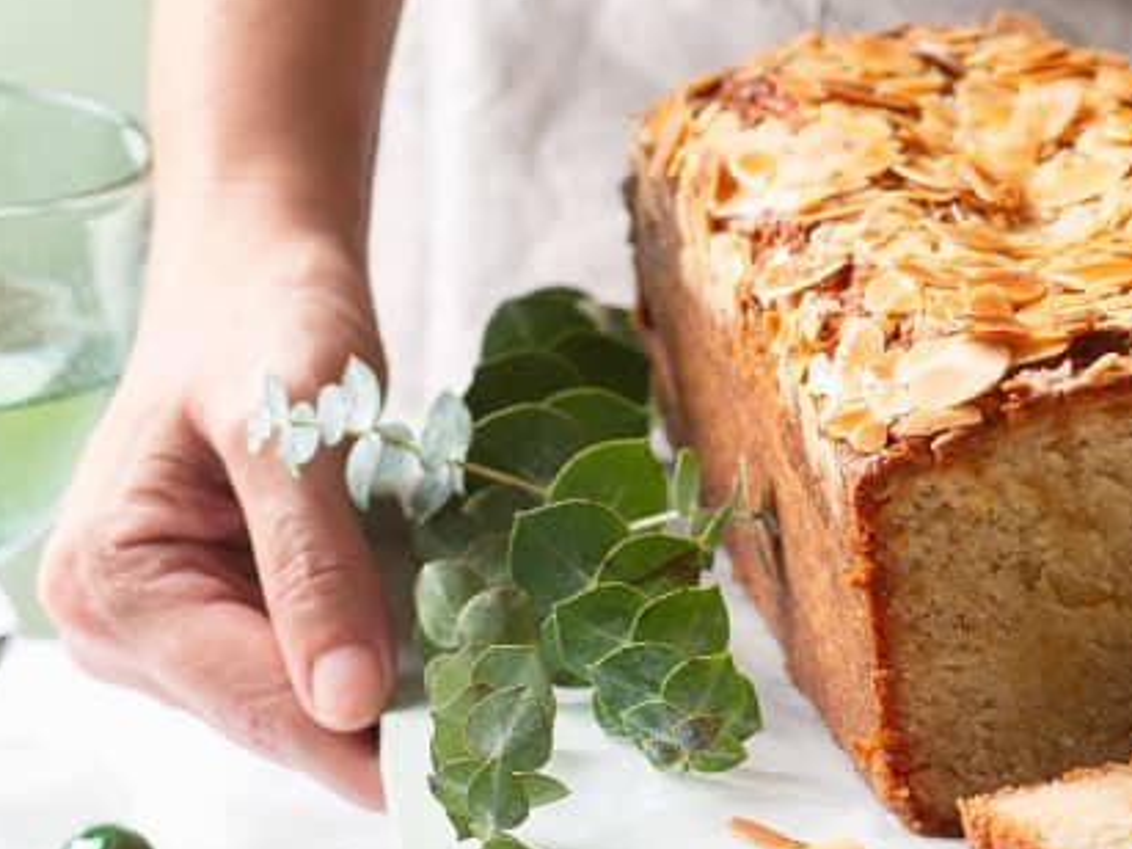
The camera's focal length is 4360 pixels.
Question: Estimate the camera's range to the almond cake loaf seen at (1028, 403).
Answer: About 75.2 centimeters.

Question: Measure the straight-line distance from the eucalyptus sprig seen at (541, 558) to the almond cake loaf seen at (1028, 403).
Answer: About 10.1 centimeters.

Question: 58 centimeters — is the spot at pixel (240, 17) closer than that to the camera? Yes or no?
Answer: No.

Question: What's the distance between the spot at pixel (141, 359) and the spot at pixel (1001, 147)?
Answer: About 17.7 centimeters.

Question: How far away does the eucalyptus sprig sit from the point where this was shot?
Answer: About 79.5 centimeters.

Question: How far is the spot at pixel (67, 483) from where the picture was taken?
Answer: About 88.9 centimeters.

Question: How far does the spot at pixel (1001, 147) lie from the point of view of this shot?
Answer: About 86.3 centimeters.

